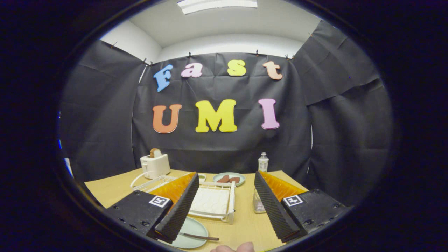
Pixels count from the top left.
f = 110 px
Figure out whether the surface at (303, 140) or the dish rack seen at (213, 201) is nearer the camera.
the dish rack seen at (213, 201)
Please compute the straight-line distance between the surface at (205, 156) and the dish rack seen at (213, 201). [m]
about 0.555 meters
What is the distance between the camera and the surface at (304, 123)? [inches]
about 35.0 inches
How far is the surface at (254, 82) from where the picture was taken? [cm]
about 98.5 centimeters
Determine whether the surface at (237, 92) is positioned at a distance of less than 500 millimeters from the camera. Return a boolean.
false
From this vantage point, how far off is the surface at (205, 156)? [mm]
about 899 millimeters
